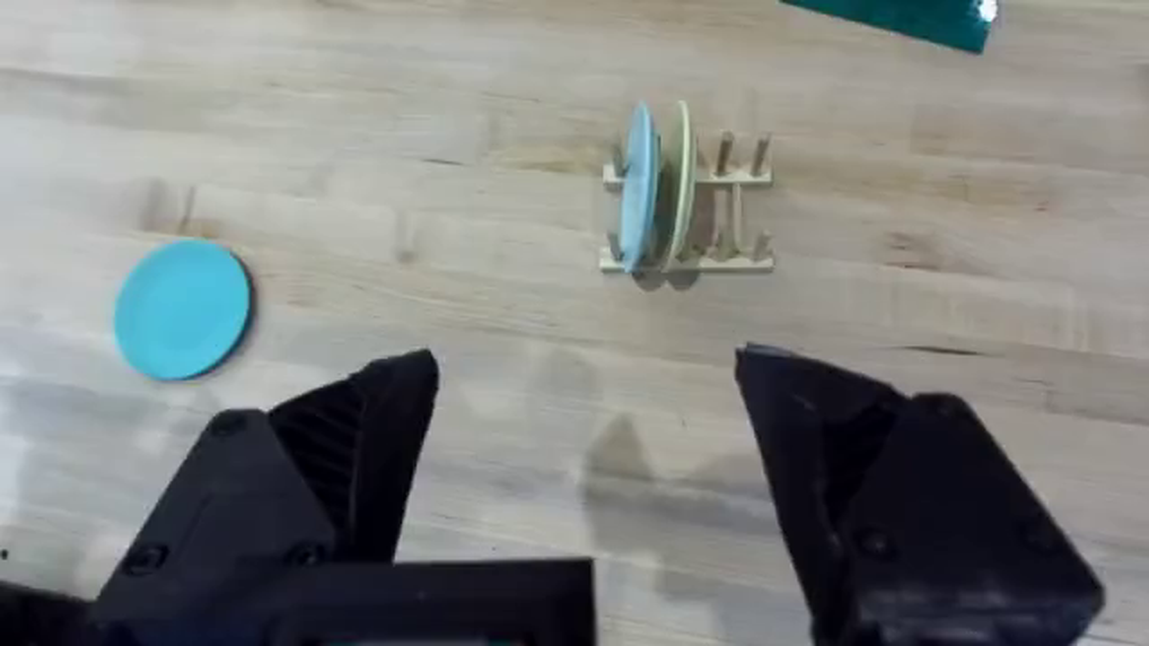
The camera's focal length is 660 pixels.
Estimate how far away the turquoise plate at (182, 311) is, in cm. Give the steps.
Physical size ≈ 11.7 cm
Edge pixels: (184, 239), (184, 379)
Apparent size = 379 - 239 = 140 px
Depth = focal length · physical size / apparent size = 660 · 11.7 / 140 = 55.2 cm
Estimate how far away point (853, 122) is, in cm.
50.7
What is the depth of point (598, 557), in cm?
45.7
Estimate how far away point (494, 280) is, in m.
0.511
